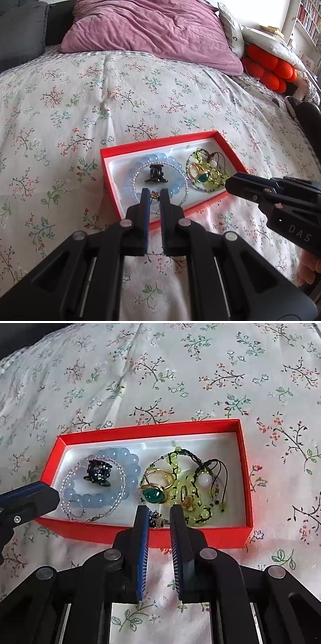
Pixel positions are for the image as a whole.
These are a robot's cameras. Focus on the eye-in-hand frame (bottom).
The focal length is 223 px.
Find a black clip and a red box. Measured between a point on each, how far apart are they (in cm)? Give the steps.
Black clip: at (98, 472), depth ≈ 18.4 cm
Red box: at (149, 429), depth ≈ 19.6 cm
Gap across the image ≈ 5.6 cm
Depth gap = 19.6 − 18.4 = 1.2 cm
Straight-line distance = √(gap across the image² + depth gap²) = √(5.6² + 1.2²) = 5.7 cm
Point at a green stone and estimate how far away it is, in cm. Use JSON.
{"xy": [154, 494], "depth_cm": 16.2}
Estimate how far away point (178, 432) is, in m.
0.193
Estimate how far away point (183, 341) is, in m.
0.311
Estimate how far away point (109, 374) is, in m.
0.343
